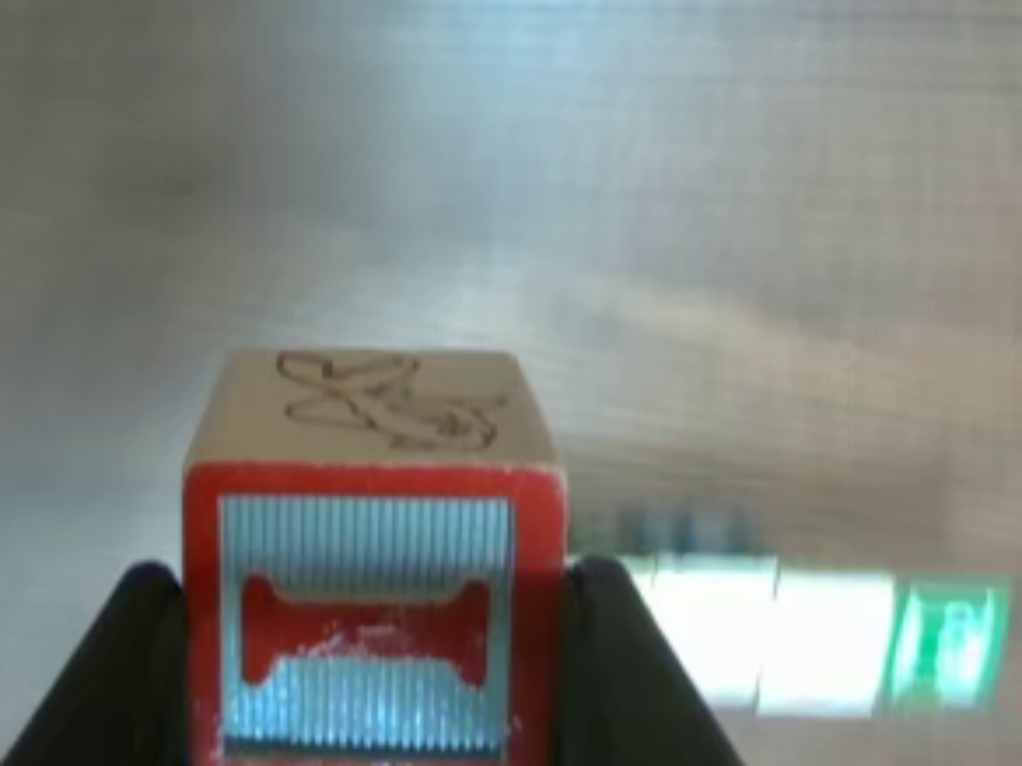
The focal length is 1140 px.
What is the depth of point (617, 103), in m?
0.28
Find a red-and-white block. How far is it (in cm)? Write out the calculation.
Position in the image: (376, 487)
Opposite edges: (187, 578), (561, 578)
Size in the image = 561 - 187 = 374 px
Actual size ~ 3.0 cm
Depth = focal length * actual size / size in the image = 1140 * 3.0 / 374 = 9.1 cm
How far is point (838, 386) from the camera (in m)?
0.30
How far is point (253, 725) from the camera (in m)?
0.09
